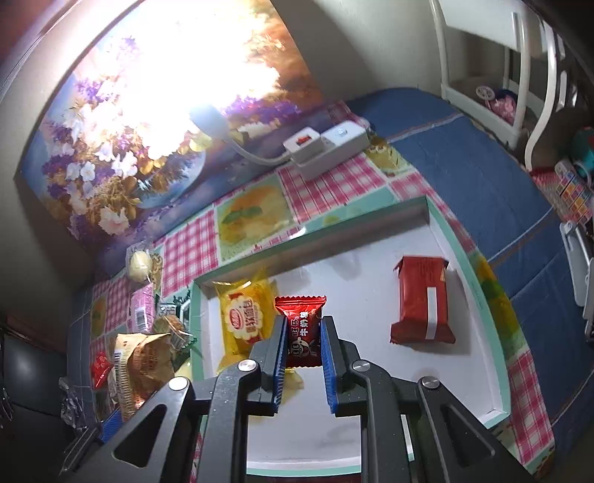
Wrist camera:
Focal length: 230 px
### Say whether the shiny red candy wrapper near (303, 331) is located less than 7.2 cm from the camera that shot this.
No

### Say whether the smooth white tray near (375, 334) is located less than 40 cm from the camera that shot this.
Yes

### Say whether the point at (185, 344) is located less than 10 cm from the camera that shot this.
No

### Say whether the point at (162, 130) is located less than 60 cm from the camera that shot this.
Yes

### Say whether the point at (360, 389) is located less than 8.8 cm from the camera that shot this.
Yes

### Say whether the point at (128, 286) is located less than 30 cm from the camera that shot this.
No

